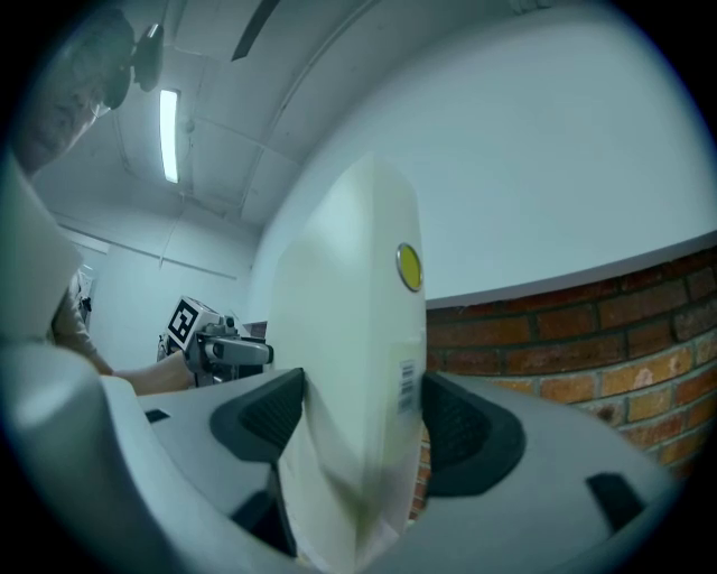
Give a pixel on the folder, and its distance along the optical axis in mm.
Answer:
[336,324], 85 mm

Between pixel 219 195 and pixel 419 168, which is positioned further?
pixel 219 195

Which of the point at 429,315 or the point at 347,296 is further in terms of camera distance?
the point at 429,315

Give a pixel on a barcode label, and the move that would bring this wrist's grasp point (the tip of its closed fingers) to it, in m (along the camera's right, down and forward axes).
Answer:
(407,383), offset (0.030, -0.006, -0.031)

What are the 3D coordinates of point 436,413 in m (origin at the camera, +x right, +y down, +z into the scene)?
(0.037, 0.062, 0.068)

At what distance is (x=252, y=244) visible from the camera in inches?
102.98

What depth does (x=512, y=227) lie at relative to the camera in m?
0.182

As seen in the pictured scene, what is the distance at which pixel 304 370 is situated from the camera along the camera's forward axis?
0.323 ft

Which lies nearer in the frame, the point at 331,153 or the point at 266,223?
the point at 331,153

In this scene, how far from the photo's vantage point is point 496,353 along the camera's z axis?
0.263 metres

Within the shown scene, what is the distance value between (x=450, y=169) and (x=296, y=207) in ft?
3.655

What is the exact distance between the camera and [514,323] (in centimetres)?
25.2

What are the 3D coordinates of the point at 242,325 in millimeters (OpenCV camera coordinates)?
(-1829, 594, 2272)

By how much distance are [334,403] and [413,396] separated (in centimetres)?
4.1

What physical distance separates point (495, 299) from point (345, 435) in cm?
30.4

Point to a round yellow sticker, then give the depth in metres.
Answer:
(411, 268), 0.090 metres

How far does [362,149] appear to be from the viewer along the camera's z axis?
0.589m

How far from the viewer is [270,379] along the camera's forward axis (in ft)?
0.231

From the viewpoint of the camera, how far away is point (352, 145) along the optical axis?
0.684 m

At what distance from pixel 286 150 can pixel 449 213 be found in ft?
6.510
